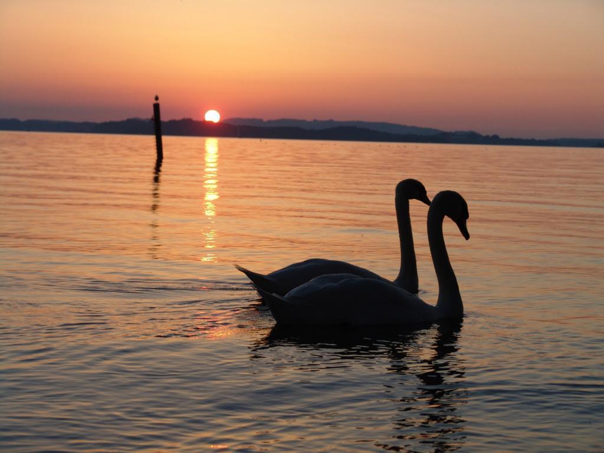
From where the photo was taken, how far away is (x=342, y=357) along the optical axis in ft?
31.3

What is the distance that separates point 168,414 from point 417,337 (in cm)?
434

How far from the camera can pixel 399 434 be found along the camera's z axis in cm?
694

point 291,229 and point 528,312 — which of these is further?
point 291,229

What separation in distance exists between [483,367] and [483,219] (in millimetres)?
17982

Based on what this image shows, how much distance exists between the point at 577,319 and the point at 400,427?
560 cm

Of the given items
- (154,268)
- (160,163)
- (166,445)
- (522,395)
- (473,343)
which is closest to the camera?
(166,445)

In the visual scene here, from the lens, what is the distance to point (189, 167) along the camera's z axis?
64.8 meters

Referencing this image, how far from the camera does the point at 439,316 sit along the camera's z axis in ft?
37.9

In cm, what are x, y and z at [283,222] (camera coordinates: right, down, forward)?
(-51, -12, 2433)

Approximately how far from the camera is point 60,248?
57.4ft

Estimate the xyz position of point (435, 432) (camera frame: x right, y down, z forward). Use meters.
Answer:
(1.07, 1.65, 7.05)

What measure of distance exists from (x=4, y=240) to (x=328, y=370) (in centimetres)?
1139

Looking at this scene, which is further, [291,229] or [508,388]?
[291,229]

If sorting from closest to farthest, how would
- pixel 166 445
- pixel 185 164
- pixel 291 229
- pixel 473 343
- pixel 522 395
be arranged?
pixel 166 445 < pixel 522 395 < pixel 473 343 < pixel 291 229 < pixel 185 164

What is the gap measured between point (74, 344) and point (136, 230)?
39.5 feet

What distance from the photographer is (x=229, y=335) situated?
10344 mm

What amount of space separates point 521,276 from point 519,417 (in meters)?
8.46

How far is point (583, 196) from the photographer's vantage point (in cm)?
3809

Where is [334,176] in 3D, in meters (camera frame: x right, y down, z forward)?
(1.91, -2.96, 52.28)

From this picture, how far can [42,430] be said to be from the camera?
6812 mm

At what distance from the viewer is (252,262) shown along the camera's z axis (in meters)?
16.6

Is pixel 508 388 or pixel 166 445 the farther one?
pixel 508 388
